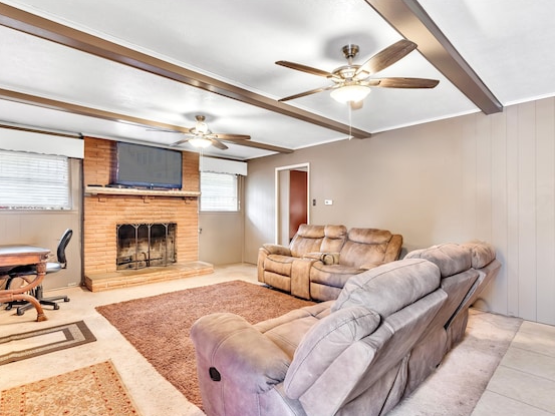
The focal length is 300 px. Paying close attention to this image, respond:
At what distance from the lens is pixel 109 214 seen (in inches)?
201

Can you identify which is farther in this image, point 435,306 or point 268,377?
point 435,306

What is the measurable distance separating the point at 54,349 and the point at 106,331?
1.47 ft

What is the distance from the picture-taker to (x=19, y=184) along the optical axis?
439 centimetres

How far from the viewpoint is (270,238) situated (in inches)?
257

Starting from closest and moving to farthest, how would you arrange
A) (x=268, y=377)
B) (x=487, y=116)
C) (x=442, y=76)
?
(x=268, y=377)
(x=442, y=76)
(x=487, y=116)

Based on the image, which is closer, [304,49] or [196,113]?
[304,49]

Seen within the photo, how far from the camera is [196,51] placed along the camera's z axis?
245 centimetres

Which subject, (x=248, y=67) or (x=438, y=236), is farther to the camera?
(x=438, y=236)

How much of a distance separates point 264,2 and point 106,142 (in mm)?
4307

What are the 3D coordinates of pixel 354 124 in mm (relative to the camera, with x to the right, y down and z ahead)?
(1139, -1226, 4418)

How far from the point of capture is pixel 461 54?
2410 millimetres

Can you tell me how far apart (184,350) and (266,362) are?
5.24ft

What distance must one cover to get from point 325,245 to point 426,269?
3.17m

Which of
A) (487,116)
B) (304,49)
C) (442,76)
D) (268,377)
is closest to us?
(268,377)

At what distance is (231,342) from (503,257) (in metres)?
3.55

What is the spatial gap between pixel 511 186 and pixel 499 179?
0.48ft

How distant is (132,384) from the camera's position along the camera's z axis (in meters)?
2.07

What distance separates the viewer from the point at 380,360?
1.24 metres

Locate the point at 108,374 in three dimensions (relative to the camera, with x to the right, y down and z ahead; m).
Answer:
(-1.22, 1.21, 2.19)

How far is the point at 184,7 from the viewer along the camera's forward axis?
192cm

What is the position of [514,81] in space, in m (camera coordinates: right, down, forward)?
(2.31, -1.23, 2.90)

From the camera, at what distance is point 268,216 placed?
6.58 metres
